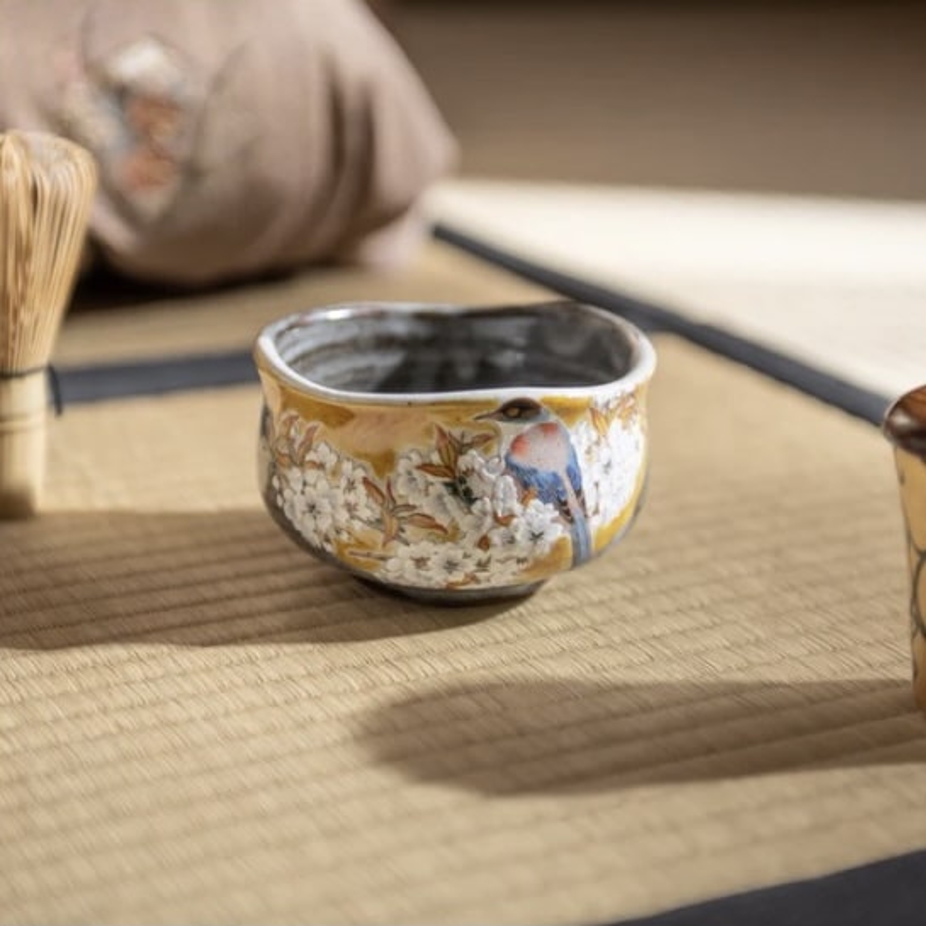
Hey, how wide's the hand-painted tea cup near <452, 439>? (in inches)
roughly 5in

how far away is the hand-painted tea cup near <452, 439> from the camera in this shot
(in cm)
Somewhere near 73cm.

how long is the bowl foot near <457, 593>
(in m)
It comes to about 0.05m.

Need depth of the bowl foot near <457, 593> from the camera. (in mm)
I'd estimate 756mm.

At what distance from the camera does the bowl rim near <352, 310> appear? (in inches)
Maybe 32in.

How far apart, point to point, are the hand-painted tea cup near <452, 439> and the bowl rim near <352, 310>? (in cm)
That's roughly 11cm.

